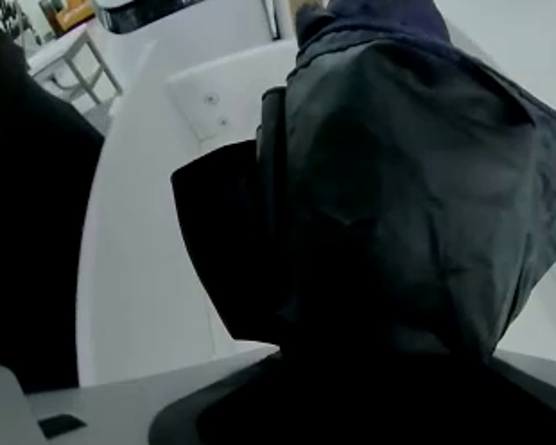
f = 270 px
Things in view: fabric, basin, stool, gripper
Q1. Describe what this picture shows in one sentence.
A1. A bundle of dark, creased fabric is seen close up in front of the camera, with a white tub-like basin behind it and a pale stool in the top left corner.

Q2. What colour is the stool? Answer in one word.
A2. White

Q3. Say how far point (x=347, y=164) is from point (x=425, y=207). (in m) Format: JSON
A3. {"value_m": 0.024}

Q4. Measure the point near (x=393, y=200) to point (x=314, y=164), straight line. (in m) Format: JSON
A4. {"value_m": 0.024}

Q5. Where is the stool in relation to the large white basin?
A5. The stool is outside the basin, to the left of it.

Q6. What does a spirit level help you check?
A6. Whether a surface is level

